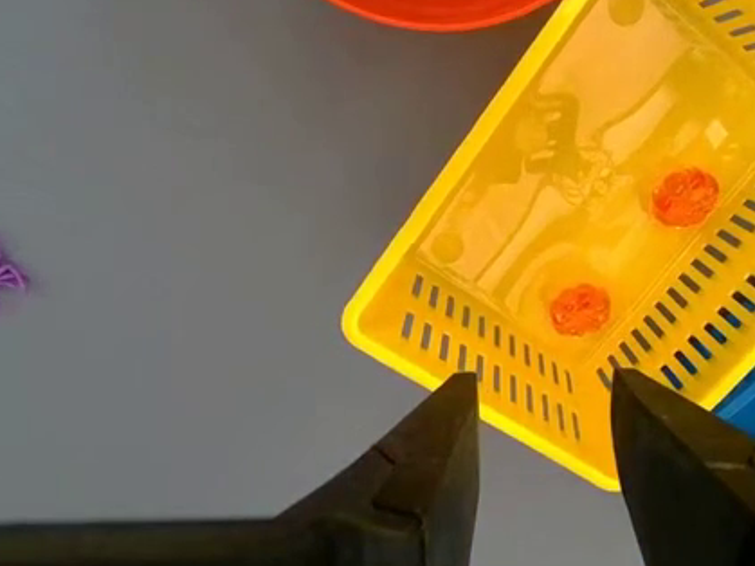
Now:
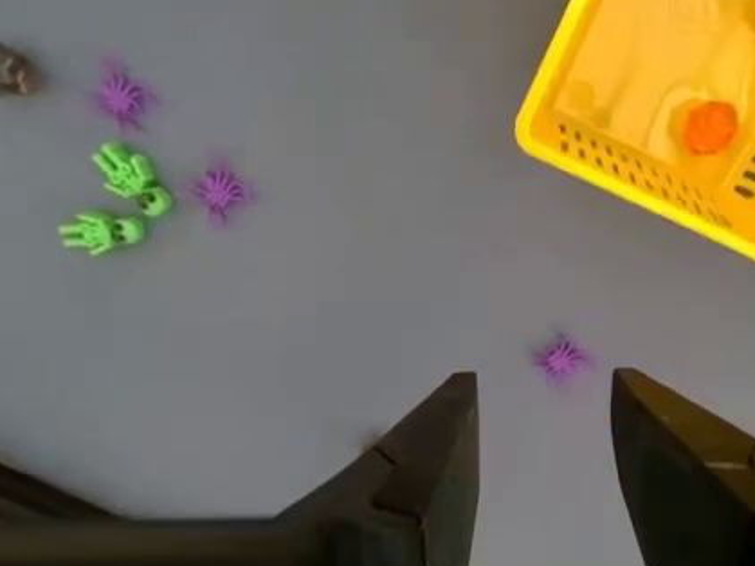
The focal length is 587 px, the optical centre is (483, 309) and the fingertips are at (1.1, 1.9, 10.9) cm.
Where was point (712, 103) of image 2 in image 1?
[586, 286]
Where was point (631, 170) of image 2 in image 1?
[482, 351]
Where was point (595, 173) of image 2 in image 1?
[428, 377]
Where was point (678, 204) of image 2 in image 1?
[522, 409]
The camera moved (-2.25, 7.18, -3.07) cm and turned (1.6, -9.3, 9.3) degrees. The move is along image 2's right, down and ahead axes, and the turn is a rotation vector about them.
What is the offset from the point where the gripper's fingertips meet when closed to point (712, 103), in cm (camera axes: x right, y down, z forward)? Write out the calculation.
Same point in image 1: (586, 286)
Lens distortion: small
Without the rotation = (586, 286) rotated by (-1.6, 9.3, -9.3) degrees = (683, 277)
Shift in y = 277 − 103 = 174 px
Pixels from centre = 277 − 309 = -32 px
Depth = (focal length × move down − pixels from centre × move ahead) / shift = (587 × 7.18 − (-32) × (-3.07)) / 174 = (4214.66 − 98.24) / 174 = 4116.42 / 174 = 23.7 cm
Right of the camera = (x − centre x) × depth / focal length = (712 − 483) × 23.7 / 587 = 9.2 cm
Down from the camera = (y − centre y) × depth / focal length = (103 − 309) × 23.7 / 587 = -8.3 cm
Offset = (right, down, depth) − fingertips = (9.2, -8.3, 23.7) − (1.1, 1.9, 10.9) = (8.1, -10.2, 12.8) cm
Would the fingertips close on that exact spot? no
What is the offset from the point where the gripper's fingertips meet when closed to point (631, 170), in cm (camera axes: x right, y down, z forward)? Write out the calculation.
Same point in image 1: (482, 351)
Lens distortion: small
Without the rotation = (482, 351) rotated by (-1.6, 9.3, -9.3) degrees = (586, 360)
Shift in y = 360 − 170 = 190 px
Pixels from centre = 360 − 309 = 51 px
Depth = (focal length × move down − pixels from centre × move ahead) / shift = (587 × 7.18 − 51 × (-3.07)) / 190 = (4214.66 − (-156.57)) / 190 = 4371.23 / 190 = 23.0 cm
Right of the camera = (x − centre x) × depth / focal length = (631 − 483) × 23.0 / 587 = 5.8 cm
Down from the camera = (y − centre y) × depth / focal length = (170 − 309) × 23.0 / 587 = -5.4 cm
Offset = (right, down, depth) − fingertips = (5.8, -5.4, 23.0) − (1.1, 1.9, 10.9) = (4.7, -7.3, 12.1) cm
Would the fingertips close on that exact spot? no
